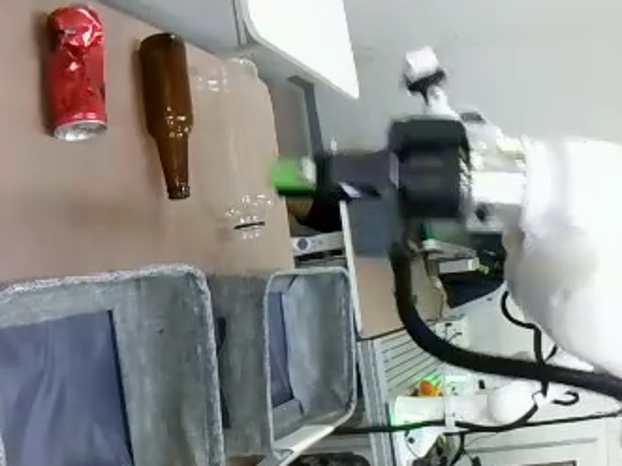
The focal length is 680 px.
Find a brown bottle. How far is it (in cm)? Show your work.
Location: (162, 53)
Opposite edges: (145, 119), (192, 114)
Size in pixels = sqrt((192 - 145)**2 + (119 - 114)**2) = 47 px
True size ~ 5.4 cm
Depth = focal length * true size / size in pixels = 680 * 5.4 / 47 = 78.1 cm
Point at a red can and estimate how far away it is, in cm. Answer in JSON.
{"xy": [74, 25], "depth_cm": 58.3}
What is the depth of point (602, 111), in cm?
308.6
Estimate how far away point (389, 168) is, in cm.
55.0
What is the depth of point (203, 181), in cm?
86.1
